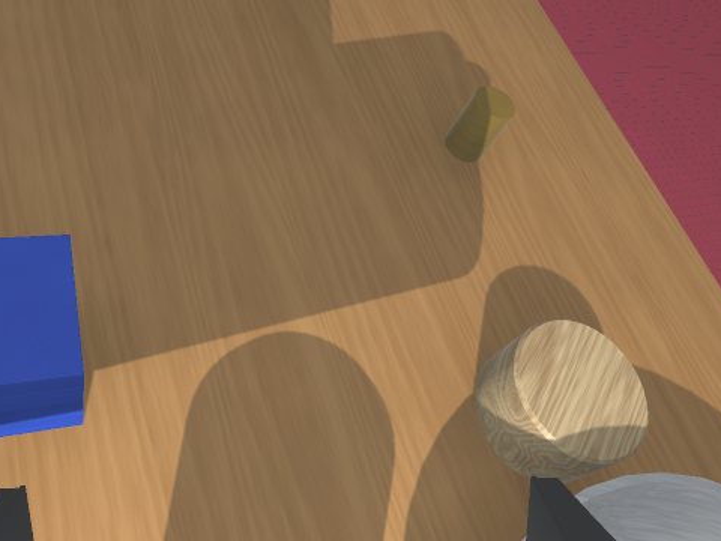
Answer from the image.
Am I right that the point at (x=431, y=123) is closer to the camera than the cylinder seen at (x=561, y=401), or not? No.
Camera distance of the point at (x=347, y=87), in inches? That's 13.0 in.
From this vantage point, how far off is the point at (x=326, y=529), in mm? 219 mm, roughly.
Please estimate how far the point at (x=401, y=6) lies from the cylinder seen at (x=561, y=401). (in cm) Roughly 24.8 cm in a straight line.
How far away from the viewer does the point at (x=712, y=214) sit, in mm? Roughly 1648 mm from the viewpoint.
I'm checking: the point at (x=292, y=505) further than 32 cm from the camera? No.
